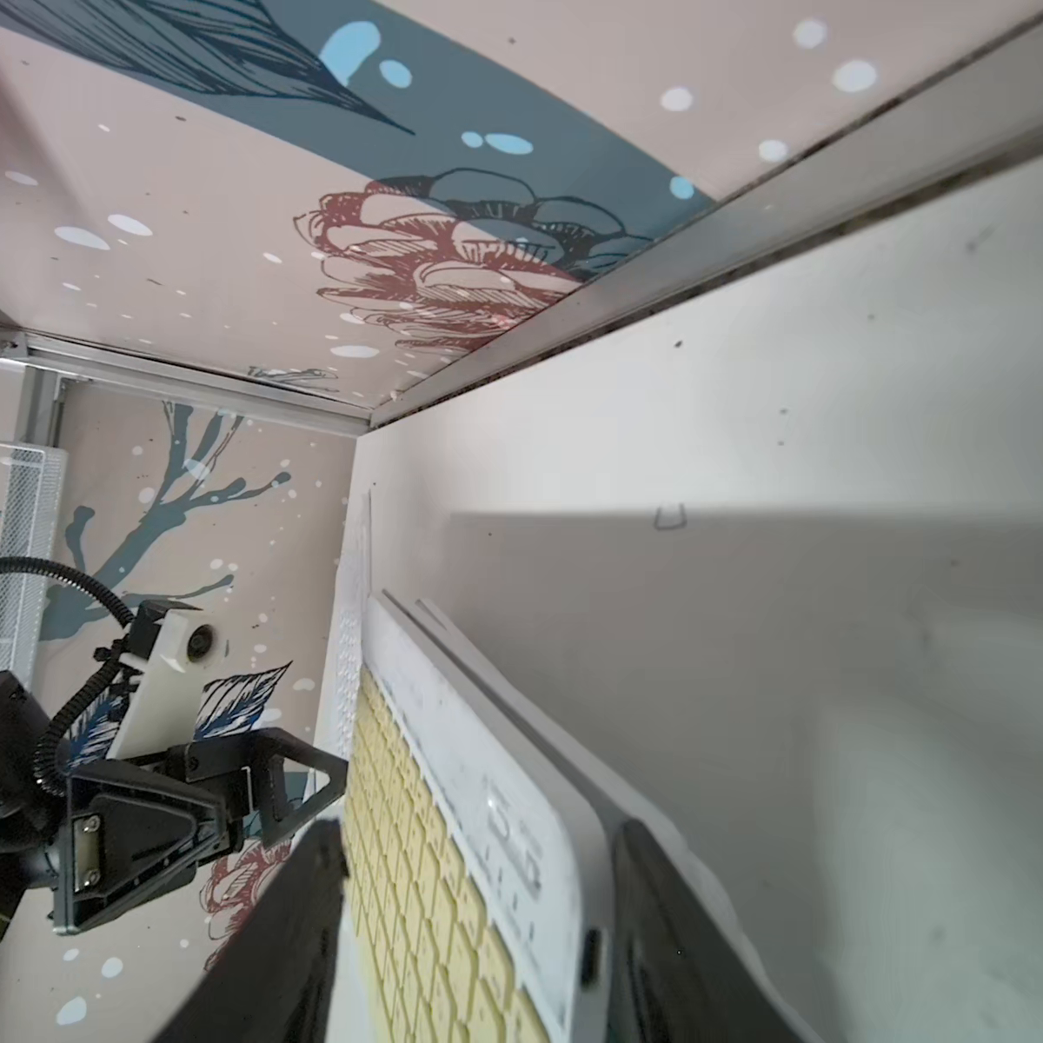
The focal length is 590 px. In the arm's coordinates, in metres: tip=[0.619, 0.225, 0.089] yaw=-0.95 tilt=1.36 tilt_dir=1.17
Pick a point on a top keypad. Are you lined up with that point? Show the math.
Top keypad: pixel (458, 814)
Going straight down, the gripper lands at: (548, 852)
Offset right in the image: about -0.047 m
Offset up in the image: about 0.009 m
Image right, in the arm's axes = (cos(yaw), sin(yaw)) = (cos(-0.95), sin(-0.95)) = (0.582, -0.813)
Image up, in the arm's axes = (-sin(yaw), cos(yaw)) = (0.813, 0.582)
Move = offset right * image right + offset up * image up = -0.047 * (0.582, -0.813) + 0.009 * (0.813, 0.582) = (-0.020, 0.043) m
New position = tip + move = (0.619, 0.225) + (-0.020, 0.043) = (0.599, 0.268) m
Length of the move = sqrt((-0.020)^2 + 0.043^2) = 0.047 m
Lined up (within 0.02 m)? 0.047 >= 0.02, so no
